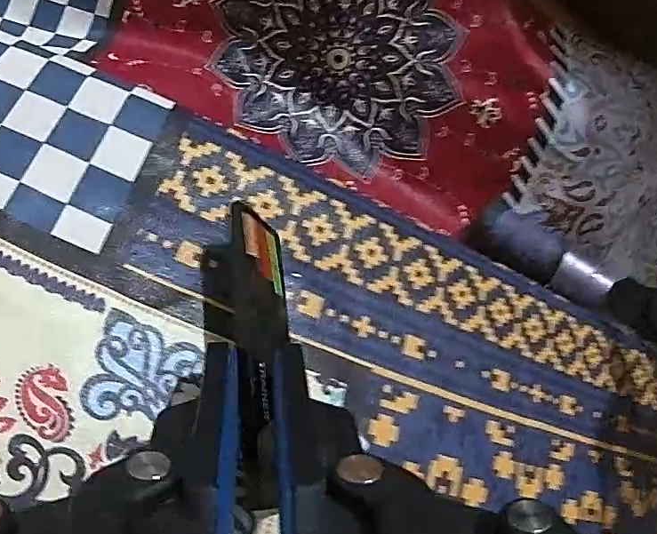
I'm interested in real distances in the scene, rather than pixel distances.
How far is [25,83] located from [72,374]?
9.0 cm

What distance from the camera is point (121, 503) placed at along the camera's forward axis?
70 millimetres

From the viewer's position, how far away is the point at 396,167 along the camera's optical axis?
25.2cm

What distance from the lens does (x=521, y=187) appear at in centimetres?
25.1

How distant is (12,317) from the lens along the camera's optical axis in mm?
114

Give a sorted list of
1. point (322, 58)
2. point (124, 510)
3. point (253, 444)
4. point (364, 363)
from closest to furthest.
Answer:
point (124, 510) < point (253, 444) < point (364, 363) < point (322, 58)

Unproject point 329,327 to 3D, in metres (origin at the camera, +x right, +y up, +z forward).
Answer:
(0.000, -0.017, 0.153)

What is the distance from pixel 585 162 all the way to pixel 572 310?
83 mm

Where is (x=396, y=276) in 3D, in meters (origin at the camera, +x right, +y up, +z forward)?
(0.022, -0.003, 0.171)

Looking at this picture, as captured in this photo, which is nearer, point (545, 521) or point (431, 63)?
point (545, 521)

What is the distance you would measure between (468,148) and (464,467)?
0.490 ft

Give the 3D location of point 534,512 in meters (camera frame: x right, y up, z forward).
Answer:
(0.032, -0.037, 0.073)

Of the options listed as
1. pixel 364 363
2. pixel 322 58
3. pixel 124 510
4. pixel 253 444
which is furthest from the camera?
pixel 322 58

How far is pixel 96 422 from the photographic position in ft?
0.375

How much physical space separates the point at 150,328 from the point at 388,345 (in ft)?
0.227

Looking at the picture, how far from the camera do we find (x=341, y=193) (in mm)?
175

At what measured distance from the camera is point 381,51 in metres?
0.230

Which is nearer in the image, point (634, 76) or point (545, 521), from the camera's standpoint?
point (545, 521)

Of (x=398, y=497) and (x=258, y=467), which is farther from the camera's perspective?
(x=258, y=467)

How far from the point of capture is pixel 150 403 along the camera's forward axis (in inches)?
4.81

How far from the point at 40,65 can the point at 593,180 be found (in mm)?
247

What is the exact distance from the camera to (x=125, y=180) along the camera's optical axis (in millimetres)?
142
